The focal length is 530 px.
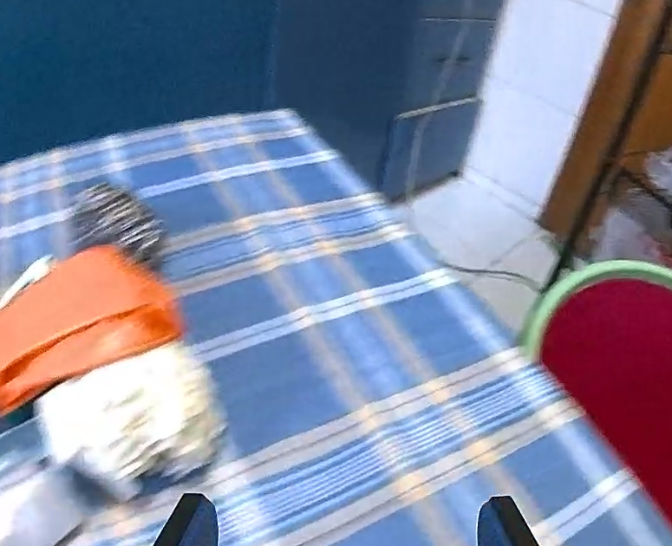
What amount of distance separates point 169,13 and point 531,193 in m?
1.118

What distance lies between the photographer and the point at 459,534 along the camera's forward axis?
0.626ft

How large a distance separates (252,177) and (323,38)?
2.028 feet

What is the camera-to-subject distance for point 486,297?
1.173 metres

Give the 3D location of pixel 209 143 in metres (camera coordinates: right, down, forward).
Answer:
(-0.100, -0.105, 0.412)

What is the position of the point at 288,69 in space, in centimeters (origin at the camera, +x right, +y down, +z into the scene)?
(-8.2, -35.0, 87.0)

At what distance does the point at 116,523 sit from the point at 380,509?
0.346 feet

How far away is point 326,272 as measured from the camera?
304mm

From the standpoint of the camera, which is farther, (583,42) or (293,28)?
(583,42)

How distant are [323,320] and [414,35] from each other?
0.972m

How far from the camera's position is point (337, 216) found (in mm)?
349

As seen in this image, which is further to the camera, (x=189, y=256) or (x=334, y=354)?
(x=189, y=256)

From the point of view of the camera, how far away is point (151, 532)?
178mm

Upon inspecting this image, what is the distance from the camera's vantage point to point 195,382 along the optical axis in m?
0.189

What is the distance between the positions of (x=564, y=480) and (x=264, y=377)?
0.147m

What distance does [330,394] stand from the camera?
0.239m

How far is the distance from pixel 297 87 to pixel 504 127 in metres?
0.740

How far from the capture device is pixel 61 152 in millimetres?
388

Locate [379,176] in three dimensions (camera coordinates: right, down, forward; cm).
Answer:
(10.2, -23.4, 127.5)

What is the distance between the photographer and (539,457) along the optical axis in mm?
222

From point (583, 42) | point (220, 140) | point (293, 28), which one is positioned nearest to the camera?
point (220, 140)

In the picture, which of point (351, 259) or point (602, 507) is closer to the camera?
point (602, 507)

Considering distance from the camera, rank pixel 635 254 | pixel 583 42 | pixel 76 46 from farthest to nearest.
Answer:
pixel 583 42 → pixel 635 254 → pixel 76 46
